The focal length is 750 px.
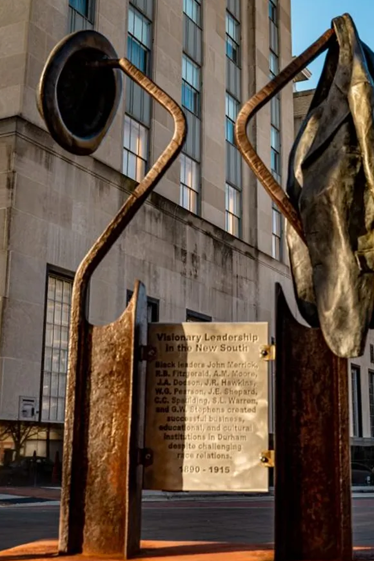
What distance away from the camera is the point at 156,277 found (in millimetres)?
27277

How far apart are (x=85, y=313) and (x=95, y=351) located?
30cm

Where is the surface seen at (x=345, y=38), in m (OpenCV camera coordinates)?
(0.97, -1.47, 4.54)

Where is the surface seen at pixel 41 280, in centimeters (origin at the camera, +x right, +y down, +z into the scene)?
(-423, 0, 2182)

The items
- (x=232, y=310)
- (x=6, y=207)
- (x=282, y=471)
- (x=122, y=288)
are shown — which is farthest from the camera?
(x=232, y=310)

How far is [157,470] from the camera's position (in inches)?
173

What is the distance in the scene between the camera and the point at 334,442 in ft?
13.4

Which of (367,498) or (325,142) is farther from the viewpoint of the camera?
(367,498)

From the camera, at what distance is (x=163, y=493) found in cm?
2111

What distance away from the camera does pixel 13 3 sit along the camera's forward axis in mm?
22943

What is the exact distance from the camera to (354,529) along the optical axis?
10.1 m

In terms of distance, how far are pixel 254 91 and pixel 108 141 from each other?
535 inches

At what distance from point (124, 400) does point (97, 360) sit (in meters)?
0.32

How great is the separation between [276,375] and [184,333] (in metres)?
0.66

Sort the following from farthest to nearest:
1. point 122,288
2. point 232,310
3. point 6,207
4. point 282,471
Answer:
point 232,310
point 122,288
point 6,207
point 282,471

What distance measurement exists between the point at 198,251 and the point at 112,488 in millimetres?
26062

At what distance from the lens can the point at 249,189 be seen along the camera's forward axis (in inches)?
1387

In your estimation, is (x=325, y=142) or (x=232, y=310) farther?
(x=232, y=310)

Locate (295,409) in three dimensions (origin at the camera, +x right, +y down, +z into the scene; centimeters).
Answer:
(61, 72, 416)

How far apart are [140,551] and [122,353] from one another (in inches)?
45.9

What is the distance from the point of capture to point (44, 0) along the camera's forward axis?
23.2m

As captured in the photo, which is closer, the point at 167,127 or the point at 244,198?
the point at 167,127

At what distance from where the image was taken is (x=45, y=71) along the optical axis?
15.4 ft
